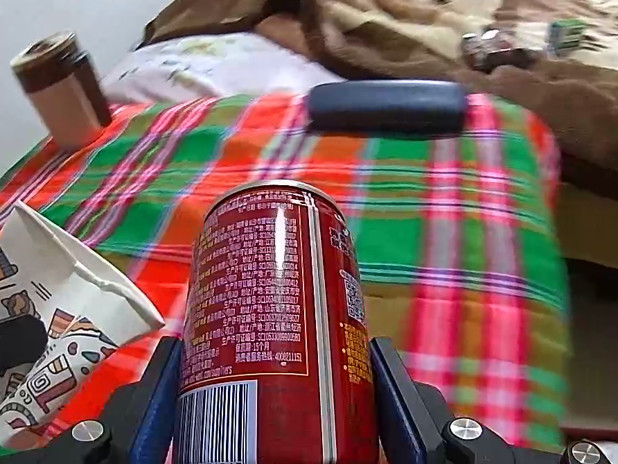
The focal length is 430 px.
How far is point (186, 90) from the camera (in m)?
0.641
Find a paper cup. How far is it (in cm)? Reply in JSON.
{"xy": [66, 295], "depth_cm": 16.5}
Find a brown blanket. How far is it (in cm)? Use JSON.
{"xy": [592, 58], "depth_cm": 52.8}
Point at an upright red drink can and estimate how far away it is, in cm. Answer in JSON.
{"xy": [274, 336], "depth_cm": 9.4}
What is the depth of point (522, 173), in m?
0.274
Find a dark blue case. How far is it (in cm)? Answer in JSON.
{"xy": [386, 103], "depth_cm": 33.9}
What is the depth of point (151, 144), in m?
0.420
